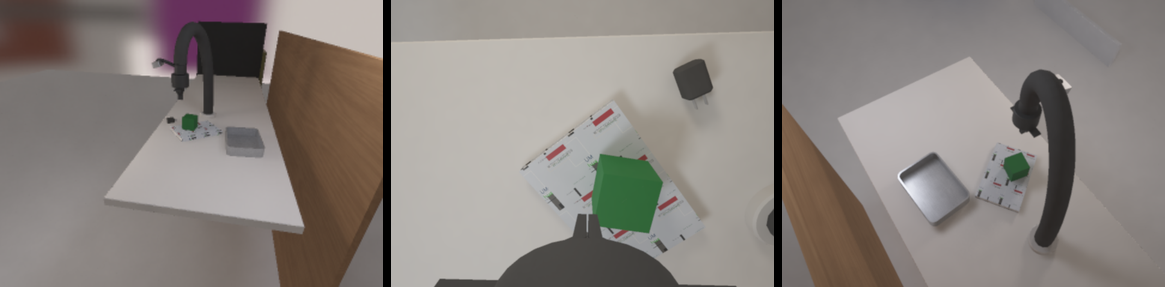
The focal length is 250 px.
Q1. 0.54 metres — is the plug located at (693, 80) closer than that to the camera?
A1. Yes.

Q2. What's the camera depth reading for the spot at pixel (458, 118)?
A2. I'd estimate 0.310 metres.

Q3. Is the cube located at (625, 193) or the book located at (577, 175) the nearer one?
A3. The cube is closest.

Q4. Estimate how far from the lens the spot at pixel (546, 279) is.
A4. It's roughly 0.072 metres from the lens.

Q5. Camera distance of the spot at pixel (465, 59)?
A5. I'd estimate 0.289 metres.

Q6. Is it the case that the spot at pixel (750, 198) lies farther from the camera than the spot at pixel (574, 45)?
A6. Yes.

Q7. If I drew a straight line from the plug located at (693, 80) to the cube located at (625, 193), how long would it be?
A7. They're about 0.144 metres apart.

